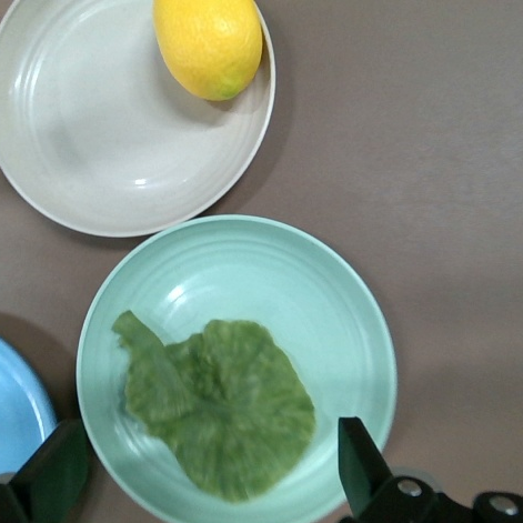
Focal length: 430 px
Pushing the cream plate at pixel (101,141) from its right side in the image, would it travel toward the middle or the edge of the photo?
=> the edge
If a level laser beam moves upward across the image from its bottom, which of the lemon or the crinkled lettuce does it cross first?
=> the crinkled lettuce
